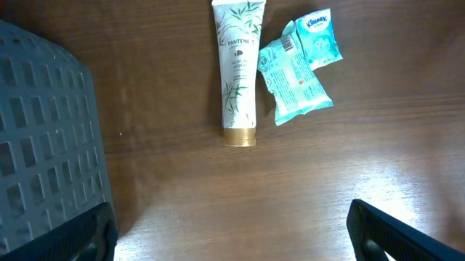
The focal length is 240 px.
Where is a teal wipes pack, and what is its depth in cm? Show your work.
Location: (294, 86)
Opposite edges: (271, 42), (304, 113)
Apparent size = sqrt((304 - 271)^2 + (113 - 42)^2) = 78 px
Actual size: about 11.2 cm
Depth = focal length * actual size / apparent size = 240 * 11.2 / 78 = 34.5 cm
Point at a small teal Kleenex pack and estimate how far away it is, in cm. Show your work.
Location: (315, 32)
Opposite edges: (301, 43), (334, 35)
Apparent size = sqrt((334 - 301)^2 + (43 - 35)^2) = 34 px
Actual size: about 4.6 cm
Depth = focal length * actual size / apparent size = 240 * 4.6 / 34 = 32.5 cm
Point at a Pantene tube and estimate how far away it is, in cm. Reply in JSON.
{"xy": [237, 13], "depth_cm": 32.7}
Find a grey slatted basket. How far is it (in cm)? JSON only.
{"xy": [54, 175], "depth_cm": 24.2}
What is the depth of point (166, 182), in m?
0.390
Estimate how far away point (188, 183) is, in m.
0.390
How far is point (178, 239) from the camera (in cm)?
40.6
